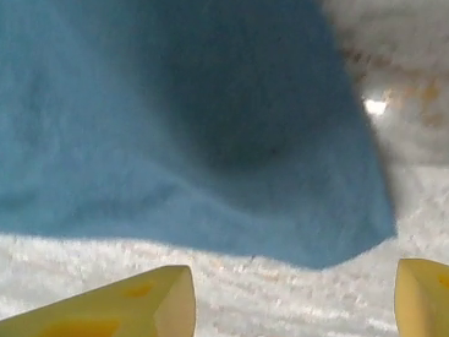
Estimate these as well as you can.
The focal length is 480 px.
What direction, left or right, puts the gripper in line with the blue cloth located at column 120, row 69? left
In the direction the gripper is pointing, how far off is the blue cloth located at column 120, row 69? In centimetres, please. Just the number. 2.9
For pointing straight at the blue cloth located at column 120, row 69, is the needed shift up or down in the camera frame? up
